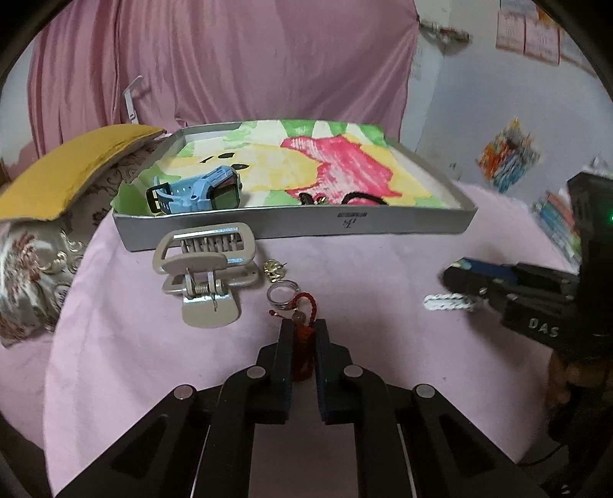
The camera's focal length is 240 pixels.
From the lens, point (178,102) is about 0.906 metres away.
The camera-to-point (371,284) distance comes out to 0.163 metres.
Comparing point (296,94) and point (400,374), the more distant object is point (296,94).
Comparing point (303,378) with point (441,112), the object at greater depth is point (441,112).
